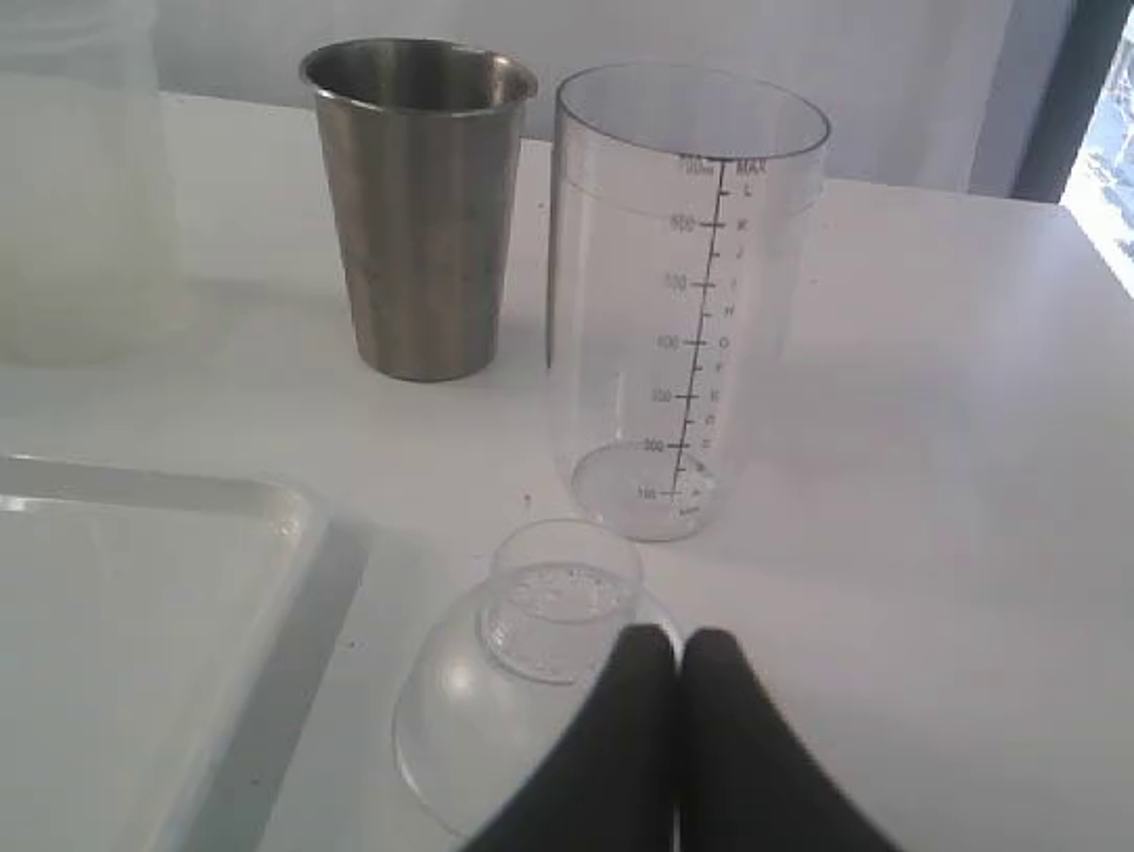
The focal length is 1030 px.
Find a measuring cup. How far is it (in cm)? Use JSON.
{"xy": [685, 166], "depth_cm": 27.9}
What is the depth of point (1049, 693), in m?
0.349
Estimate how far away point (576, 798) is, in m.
0.084
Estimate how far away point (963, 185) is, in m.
0.787
